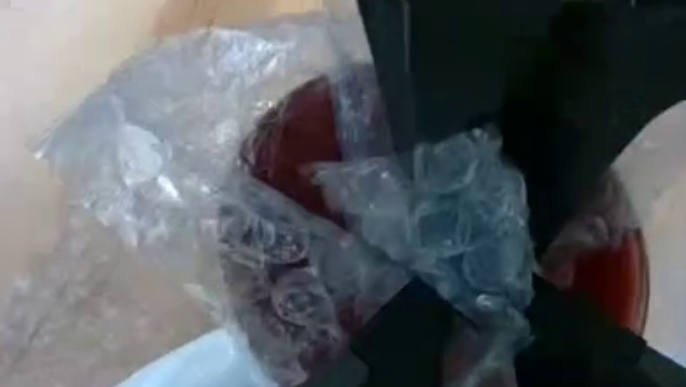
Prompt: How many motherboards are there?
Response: None.

Prompt: Estimate, in the real 3D scene, the distance from the point seen at column 296, row 155 to the spot at pixel column 579, row 127.
Response: In the real scene, the point seen at column 296, row 155 and the spot at pixel column 579, row 127 are separated by 2.2in, point to point.

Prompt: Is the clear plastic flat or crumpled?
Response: The clear plastic is crumpled.

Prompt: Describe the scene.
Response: Crumpled clear plastic that looks like bubble wrap lies over a reddish, rounded object on a light tan surface. Large black gripper parts cover much of the right side and the bottom middle. Part of something smooth and white shows at the bottom left.

